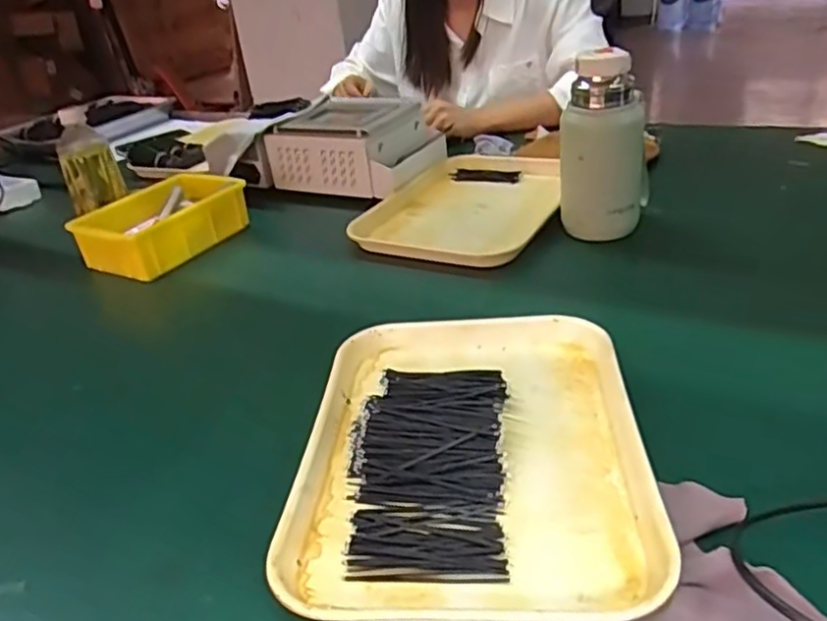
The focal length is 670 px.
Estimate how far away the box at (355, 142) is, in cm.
99.6
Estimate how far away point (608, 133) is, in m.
0.693
